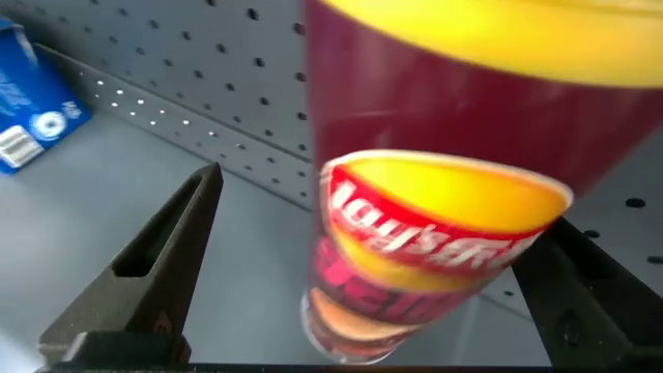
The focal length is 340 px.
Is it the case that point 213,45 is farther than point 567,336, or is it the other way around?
point 213,45

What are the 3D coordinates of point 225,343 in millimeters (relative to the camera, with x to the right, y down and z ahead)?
(-71, 105, 225)

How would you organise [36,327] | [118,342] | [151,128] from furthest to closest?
[151,128]
[36,327]
[118,342]

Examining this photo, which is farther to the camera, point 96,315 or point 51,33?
point 51,33

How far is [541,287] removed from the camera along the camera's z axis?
8.9 cm

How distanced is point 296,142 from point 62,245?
8.49 inches

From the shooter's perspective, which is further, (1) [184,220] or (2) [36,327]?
(2) [36,327]

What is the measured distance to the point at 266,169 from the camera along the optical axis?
0.263m

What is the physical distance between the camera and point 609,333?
0.066m

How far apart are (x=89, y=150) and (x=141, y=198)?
81 mm

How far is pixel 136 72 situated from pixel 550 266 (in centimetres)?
27.5

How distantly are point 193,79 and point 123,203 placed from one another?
14.2 cm

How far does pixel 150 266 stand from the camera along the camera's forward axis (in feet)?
0.269

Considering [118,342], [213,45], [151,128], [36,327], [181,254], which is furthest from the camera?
[151,128]

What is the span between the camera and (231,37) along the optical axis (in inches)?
6.97

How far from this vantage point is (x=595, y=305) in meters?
0.070

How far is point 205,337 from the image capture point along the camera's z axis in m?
0.228

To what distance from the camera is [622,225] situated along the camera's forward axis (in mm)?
140

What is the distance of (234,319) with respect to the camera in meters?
0.235

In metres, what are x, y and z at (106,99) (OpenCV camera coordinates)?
(-0.198, -0.076, 0.295)

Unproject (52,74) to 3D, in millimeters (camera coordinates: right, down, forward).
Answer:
(-225, -91, 270)

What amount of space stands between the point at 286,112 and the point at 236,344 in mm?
156

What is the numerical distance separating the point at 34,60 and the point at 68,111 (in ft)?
0.153
